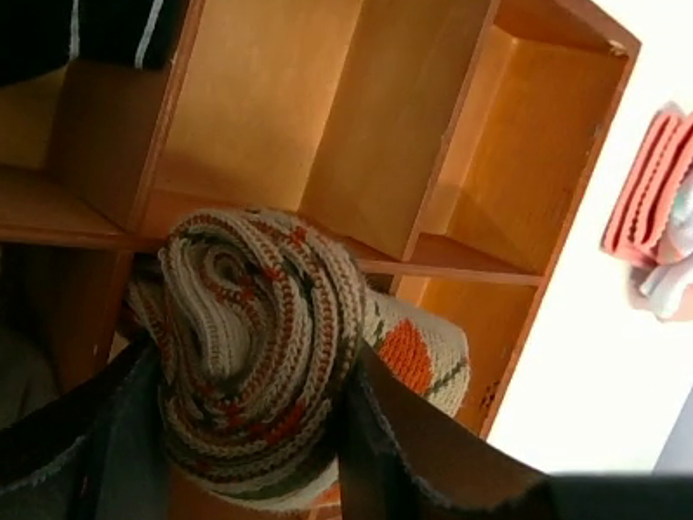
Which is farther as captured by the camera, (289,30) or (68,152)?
(289,30)

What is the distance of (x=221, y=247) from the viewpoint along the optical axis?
123mm

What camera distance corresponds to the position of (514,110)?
25.8cm

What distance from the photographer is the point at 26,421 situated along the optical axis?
8.8 centimetres

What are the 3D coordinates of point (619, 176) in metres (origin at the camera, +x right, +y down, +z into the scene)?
(0.145, -0.045, 0.376)

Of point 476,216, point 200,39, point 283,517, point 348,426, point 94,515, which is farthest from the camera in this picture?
point 476,216

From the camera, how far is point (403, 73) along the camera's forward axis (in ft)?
0.620

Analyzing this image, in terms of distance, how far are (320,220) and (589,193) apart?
204 millimetres

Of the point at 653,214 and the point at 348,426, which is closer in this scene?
the point at 348,426

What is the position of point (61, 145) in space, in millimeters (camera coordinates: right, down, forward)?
(-63, -25, 146)

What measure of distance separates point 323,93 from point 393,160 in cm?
3.2

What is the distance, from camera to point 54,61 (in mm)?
113

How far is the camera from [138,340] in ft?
0.419

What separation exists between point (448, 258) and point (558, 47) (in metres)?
0.090

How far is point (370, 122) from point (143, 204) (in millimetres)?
89

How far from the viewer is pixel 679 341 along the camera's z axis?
566mm

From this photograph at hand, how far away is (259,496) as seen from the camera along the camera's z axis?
0.122 m

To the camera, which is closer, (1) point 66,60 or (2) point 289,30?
(1) point 66,60

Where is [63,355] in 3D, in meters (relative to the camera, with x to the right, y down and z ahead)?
(-0.058, 0.020, 0.135)

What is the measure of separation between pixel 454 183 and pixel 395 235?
8.8 centimetres

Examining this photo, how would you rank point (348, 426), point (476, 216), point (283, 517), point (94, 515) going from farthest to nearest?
point (476, 216)
point (283, 517)
point (348, 426)
point (94, 515)

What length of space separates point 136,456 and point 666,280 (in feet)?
1.262

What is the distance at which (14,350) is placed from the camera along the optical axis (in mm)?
137
